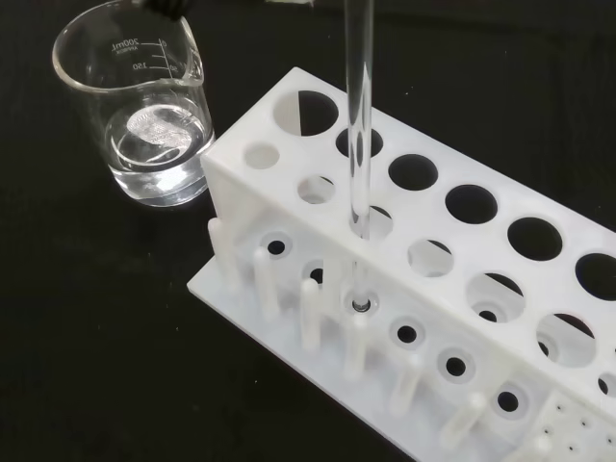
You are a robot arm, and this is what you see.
what depth is point (532, 80) at
(in centimetres)
Answer: 40.0 centimetres
what depth is the rack at (433, 290) at
(in centimetres)
Answer: 22.5 centimetres
what depth is point (254, 207) at
(in centimetres)
Answer: 32.1 centimetres
what depth is point (413, 274) at
(in centimetres)
Answer: 22.9 centimetres
what depth is point (505, 108) at
(in centimetres)
Answer: 38.8 centimetres
what depth is point (139, 175) at
(in centimetres)
Answer: 33.2 centimetres
